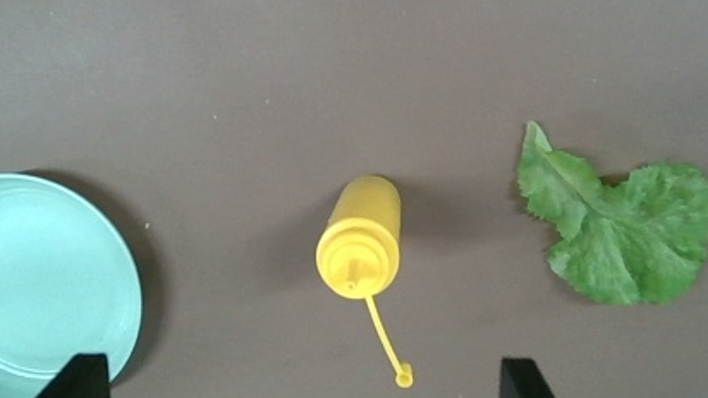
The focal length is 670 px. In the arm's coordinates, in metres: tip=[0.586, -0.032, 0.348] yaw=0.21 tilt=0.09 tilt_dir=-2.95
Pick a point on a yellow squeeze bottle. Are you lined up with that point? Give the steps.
Yellow squeeze bottle: pixel (360, 241)
Spot straight below the gripper: (379, 157)
Offset right in the image ≈ -0.004 m
Offset up in the image ≈ -0.024 m
Image right, in the arm's axes = (cos(yaw), sin(yaw)) = (cos(0.21), sin(0.21)) = (0.978, 0.208)
Image up, in the arm's axes = (-sin(yaw), cos(yaw)) = (-0.208, 0.978)
Move = offset right · image right + offset up · image up = -0.004 · (0.978, 0.208) + (-0.024) · (-0.208, 0.978) = (0.001, -0.024) m
Target = tip + move = (0.586, -0.032) + (0.001, -0.024) = (0.587, -0.056) m
Distance to move = √(0.001² + (-0.024)²) = 0.024 m
Lined up (within 0.02 m)? 0.024 ≥ 0.02, so no
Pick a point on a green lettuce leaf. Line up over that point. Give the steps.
Green lettuce leaf: pixel (634, 235)
Spot straight below the gripper: (379, 157)
Offset right in the image ≈ 0.190 m
Offset up in the image ≈ -0.058 m
Image right, in the arm's axes = (cos(yaw), sin(yaw)) = (cos(0.21), sin(0.21)) = (0.978, 0.208)
Image up, in the arm's axes = (-sin(yaw), cos(yaw)) = (-0.208, 0.978)
Move = offset right · image right + offset up · image up = 0.190 · (0.978, 0.208) + (-0.058) · (-0.208, 0.978) = (0.198, -0.017) m
Target = tip + move = (0.586, -0.032) + (0.198, -0.017) = (0.784, -0.049) m
Distance to move = √(0.198² + (-0.017)²) = 0.199 m
Lined up to begin with (within 0.02 m)? 0.199 ≥ 0.02, so no
